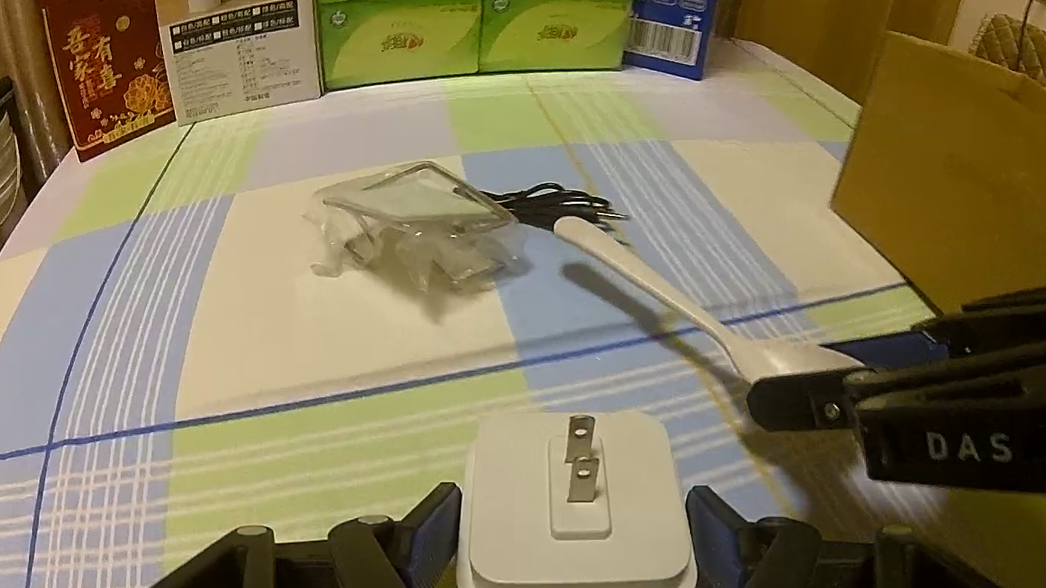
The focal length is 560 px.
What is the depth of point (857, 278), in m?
0.286
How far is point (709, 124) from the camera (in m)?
0.402
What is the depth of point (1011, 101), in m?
0.186
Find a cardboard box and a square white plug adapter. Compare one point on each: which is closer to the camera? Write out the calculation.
Cardboard box: at (975, 179), depth ≈ 22.4 cm
Square white plug adapter: at (576, 533), depth ≈ 12.5 cm
Compare the depths: 12.5 < 22.4
Answer: square white plug adapter
